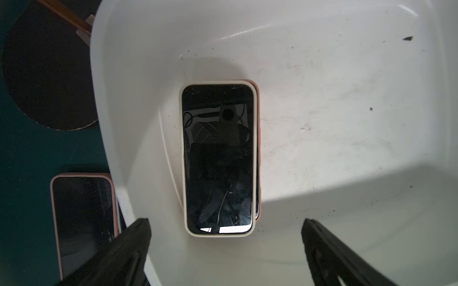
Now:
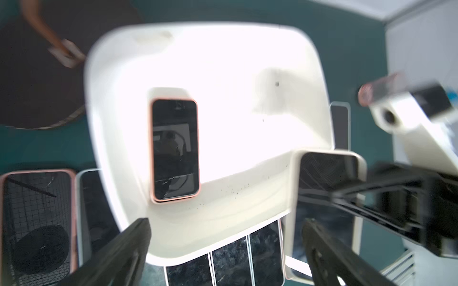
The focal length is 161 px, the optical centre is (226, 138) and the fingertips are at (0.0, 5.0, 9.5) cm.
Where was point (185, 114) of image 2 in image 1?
[245, 94]
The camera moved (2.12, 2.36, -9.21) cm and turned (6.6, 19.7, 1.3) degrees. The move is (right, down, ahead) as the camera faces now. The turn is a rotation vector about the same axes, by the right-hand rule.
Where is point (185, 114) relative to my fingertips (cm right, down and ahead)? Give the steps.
Match in image 1: (245, 94)
Lens distortion: small
With the camera's turn undone = (245, 94) rotated by (-6.6, -19.7, -1.3) degrees = (188, 113)
Shift in x = 188 − 185 = 3 px, too small to triangulate
Depth ≈ 25.3 cm
Right of the camera ≈ -6.4 cm
Down from the camera ≈ -3.6 cm
Offset = (right, down, depth) − fingertips = (-6.4, -3.6, 25.3) − (0.0, 5.0, 9.5) = (-6.4, -8.6, 15.8) cm
Between the fingers? no
